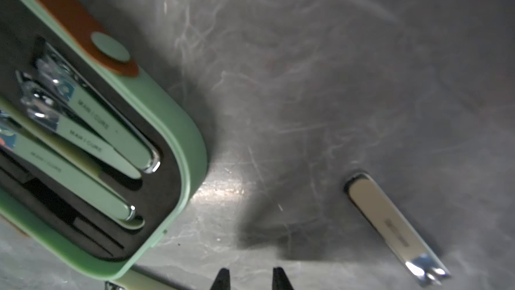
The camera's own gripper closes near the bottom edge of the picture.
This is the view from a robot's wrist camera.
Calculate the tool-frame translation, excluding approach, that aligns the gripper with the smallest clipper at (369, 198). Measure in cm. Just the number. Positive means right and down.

[+5.4, -4.0]

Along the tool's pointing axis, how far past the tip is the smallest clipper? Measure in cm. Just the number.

0.8

